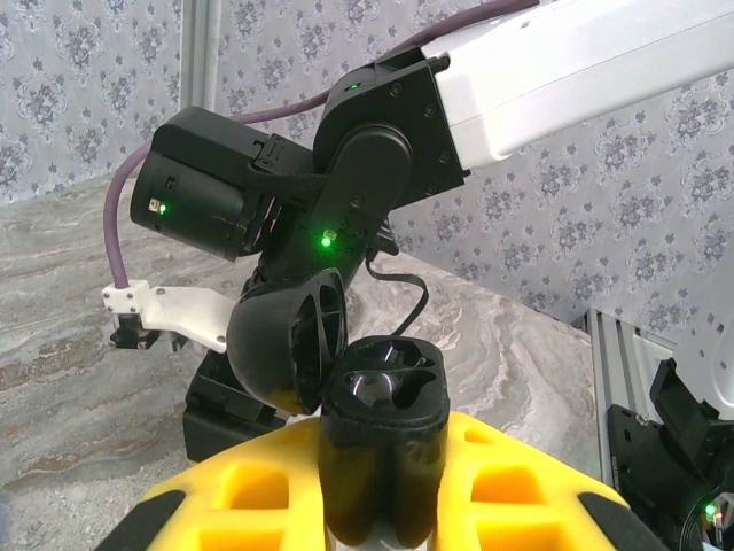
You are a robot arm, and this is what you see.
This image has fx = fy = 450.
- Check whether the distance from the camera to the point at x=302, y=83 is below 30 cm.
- No
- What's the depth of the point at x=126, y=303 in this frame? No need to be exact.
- Roughly 26 cm
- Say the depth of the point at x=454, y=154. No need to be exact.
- Roughly 21 cm
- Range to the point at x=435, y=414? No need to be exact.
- Roughly 6 cm
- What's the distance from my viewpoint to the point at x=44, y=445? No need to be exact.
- Roughly 32 cm
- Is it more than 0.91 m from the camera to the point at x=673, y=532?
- No
